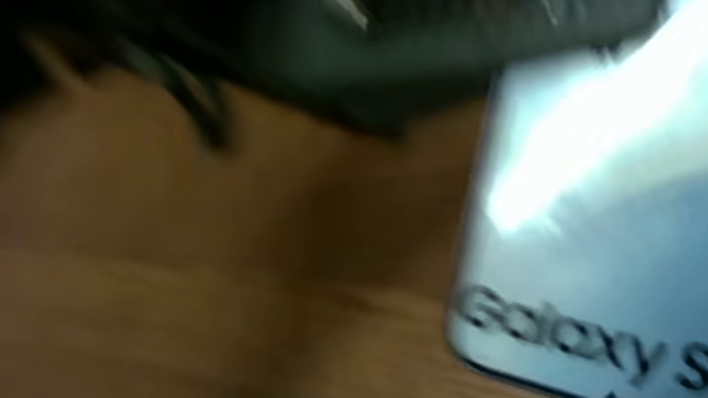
Q: What distance is pixel <419, 146> from the camera at, in millimeters?
A: 388 mm.
Q: Estimate how far pixel <424, 202> lies from pixel <434, 96> in the physical scene. (Unit: millimeters)
A: 223 mm.
Q: What distance separates pixel <443, 397> from the camera, in millimeters?
A: 324 mm.
Q: Report the depth value at pixel <604, 312>. (Unit: millimeters)
A: 115 mm.
Q: So how far away from us is pixel <424, 202> in this picture, in millimeters?
A: 372 mm.
Q: What distance is there between pixel <604, 312> and pixel <621, 105>, in millimeters?
A: 42 mm.
Q: Distance from camera to pixel <434, 96> minus distance to pixel <621, 105>: what is it, in millimeters?
A: 34 mm.
